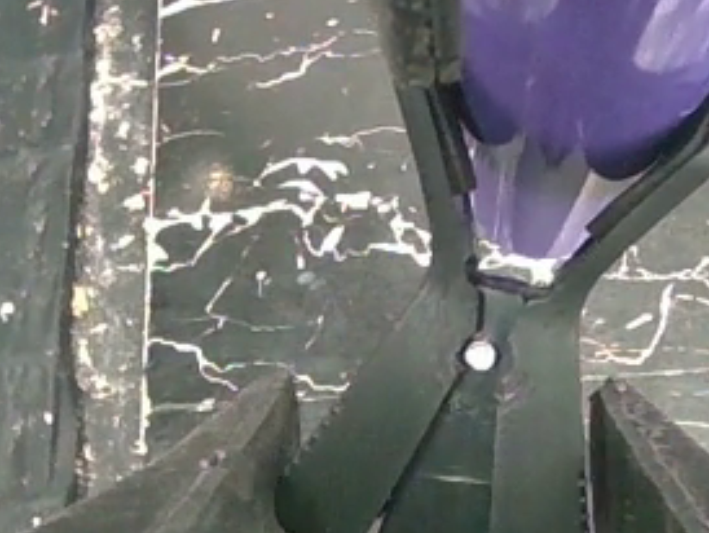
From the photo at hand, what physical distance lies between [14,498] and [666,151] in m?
0.353

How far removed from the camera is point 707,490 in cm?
9.7

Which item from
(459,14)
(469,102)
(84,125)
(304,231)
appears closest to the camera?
(459,14)

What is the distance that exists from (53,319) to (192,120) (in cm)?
10.6

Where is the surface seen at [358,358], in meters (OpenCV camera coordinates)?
(0.002, 0.037, 0.408)

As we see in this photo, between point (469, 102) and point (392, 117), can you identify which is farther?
point (392, 117)

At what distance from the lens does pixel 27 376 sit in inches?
16.75

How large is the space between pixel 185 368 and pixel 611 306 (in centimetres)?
17.3

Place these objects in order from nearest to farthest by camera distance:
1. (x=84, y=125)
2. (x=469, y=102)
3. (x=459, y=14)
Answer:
(x=459, y=14) < (x=469, y=102) < (x=84, y=125)

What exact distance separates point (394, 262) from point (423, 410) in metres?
0.295

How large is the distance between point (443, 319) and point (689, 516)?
0.048 m

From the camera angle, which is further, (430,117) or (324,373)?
(324,373)

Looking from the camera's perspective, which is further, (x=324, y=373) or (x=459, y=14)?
(x=324, y=373)

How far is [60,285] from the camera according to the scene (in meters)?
0.441

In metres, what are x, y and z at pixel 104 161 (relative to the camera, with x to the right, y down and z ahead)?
(-0.110, -0.047, 0.464)

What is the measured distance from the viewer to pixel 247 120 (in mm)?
458

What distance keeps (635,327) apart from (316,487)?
294 millimetres

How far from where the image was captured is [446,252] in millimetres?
129

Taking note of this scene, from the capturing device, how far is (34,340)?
43.2cm

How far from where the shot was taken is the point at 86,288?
44.0 centimetres

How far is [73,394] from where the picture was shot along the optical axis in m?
0.421

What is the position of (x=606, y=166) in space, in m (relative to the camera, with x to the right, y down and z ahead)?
(0.028, -0.011, 0.110)

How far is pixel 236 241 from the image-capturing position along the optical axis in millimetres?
435
